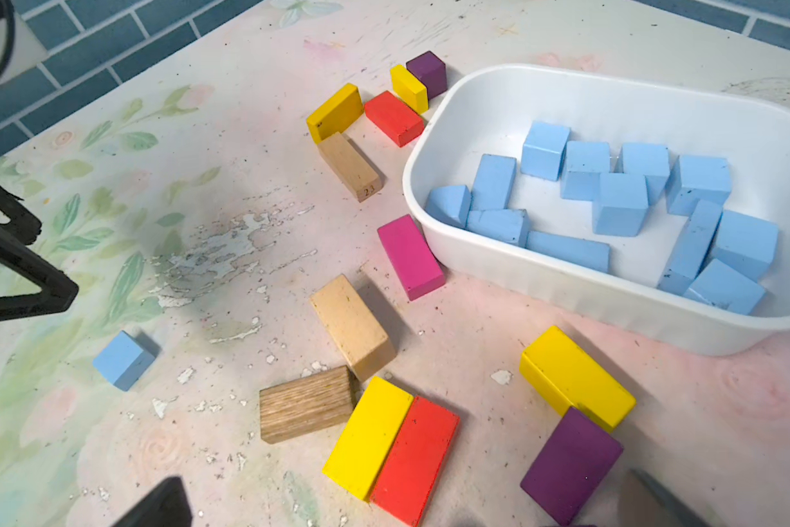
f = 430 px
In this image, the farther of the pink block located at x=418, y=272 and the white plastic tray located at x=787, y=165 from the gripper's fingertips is the white plastic tray.
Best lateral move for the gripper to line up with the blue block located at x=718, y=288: right.
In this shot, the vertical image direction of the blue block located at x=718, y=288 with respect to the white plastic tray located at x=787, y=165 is down.
